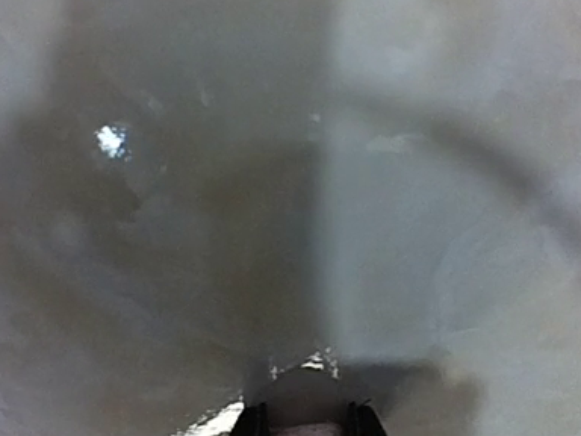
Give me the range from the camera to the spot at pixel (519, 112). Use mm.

70 mm.

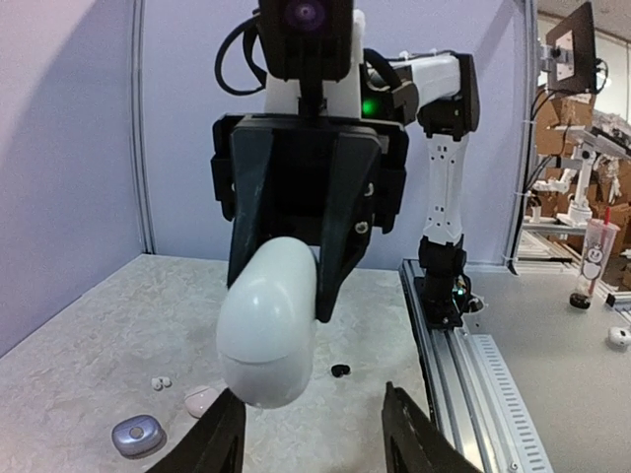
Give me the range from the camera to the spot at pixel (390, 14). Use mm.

663 mm.

